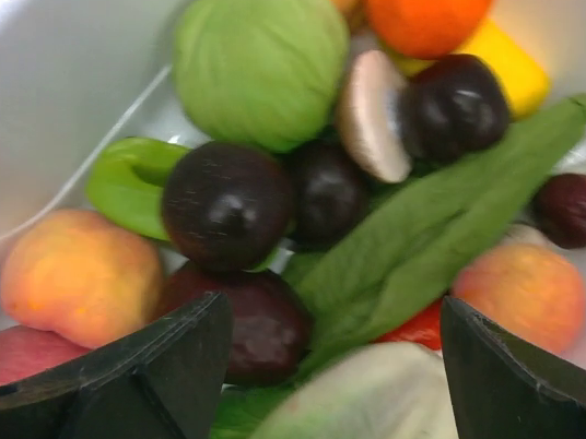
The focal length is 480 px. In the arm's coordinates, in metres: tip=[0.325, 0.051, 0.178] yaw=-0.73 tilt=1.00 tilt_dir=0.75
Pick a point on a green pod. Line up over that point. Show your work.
Green pod: at (135, 164)
Where the gripper would land: (311, 303)
Gap right in the image ≈ -0.099 m
Gap up in the image ≈ 0.076 m
Image right, in the arm's axes = (cos(yaw), sin(yaw)) = (cos(-0.73), sin(-0.73)) = (0.745, -0.667)
Image up, in the arm's axes = (-sin(yaw), cos(yaw)) = (0.667, 0.745)
Move = gap right · image right + gap up · image up = -0.099 · (0.745, -0.667) + 0.076 · (0.667, 0.745) = (-0.023, 0.123) m
New position = tip + move = (0.325, 0.051) + (-0.023, 0.123) = (0.302, 0.174) m
Length of the move = √((-0.023)² + 0.123²) = 0.125 m
Lined up before moving (within 0.02 m)? 0.125 ≥ 0.02, so no
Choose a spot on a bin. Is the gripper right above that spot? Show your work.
Bin: at (27, 79)
Where the gripper would land: (311, 303)
Gap right in the image ≈ -0.123 m
Gap up in the image ≈ 0.093 m
Image right, in the arm's axes = (cos(yaw), sin(yaw)) = (cos(-0.73), sin(-0.73)) = (0.745, -0.667)
Image up, in the arm's axes = (-sin(yaw), cos(yaw)) = (0.667, 0.745)
Move = gap right · image right + gap up · image up = -0.123 · (0.745, -0.667) + 0.093 · (0.667, 0.745) = (-0.030, 0.151) m
New position = tip + move = (0.325, 0.051) + (-0.030, 0.151) = (0.295, 0.202) m
Length of the move = √((-0.030)² + 0.151²) = 0.154 m
Lined up (within 0.02 m)? 0.154 ≥ 0.02, so no
